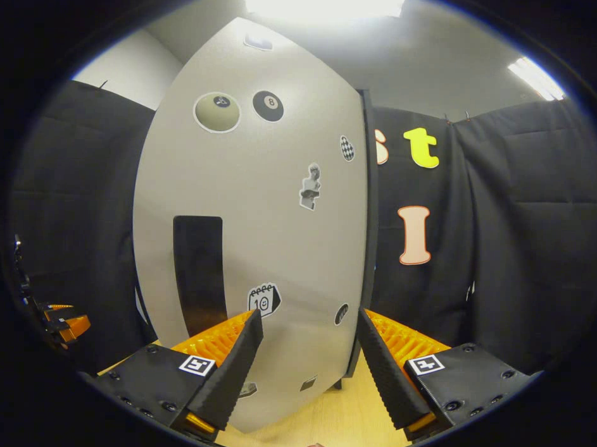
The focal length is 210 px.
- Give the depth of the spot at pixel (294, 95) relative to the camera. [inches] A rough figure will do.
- Roughly 8 inches from the viewpoint.
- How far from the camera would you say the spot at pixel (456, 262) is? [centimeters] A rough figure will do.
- The spot at pixel (456, 262) sits about 73 centimeters away.
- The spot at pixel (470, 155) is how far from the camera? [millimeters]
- Depth: 751 millimeters.
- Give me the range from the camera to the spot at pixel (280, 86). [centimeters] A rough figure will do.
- 19 centimeters.
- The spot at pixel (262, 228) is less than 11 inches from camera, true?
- yes
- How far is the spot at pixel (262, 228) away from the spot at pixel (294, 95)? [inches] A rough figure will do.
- Straight line: 7 inches.
